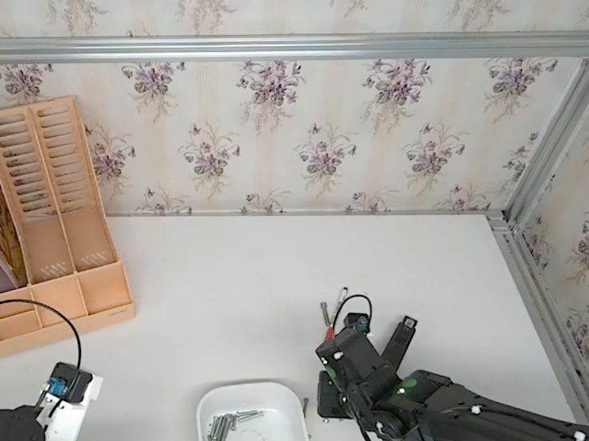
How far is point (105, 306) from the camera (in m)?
1.030
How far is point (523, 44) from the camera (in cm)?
96.8
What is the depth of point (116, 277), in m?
1.026
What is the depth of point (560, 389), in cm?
97.7
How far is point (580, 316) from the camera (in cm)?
108.5
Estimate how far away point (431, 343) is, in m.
1.027
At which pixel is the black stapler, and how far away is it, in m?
(395, 351), 0.988 m
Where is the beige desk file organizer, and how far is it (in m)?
(31, 172), 1.112 m
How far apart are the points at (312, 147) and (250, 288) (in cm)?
31.3
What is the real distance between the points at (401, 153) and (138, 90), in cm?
53.6
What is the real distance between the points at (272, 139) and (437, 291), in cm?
43.4
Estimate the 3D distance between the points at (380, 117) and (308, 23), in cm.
24.1
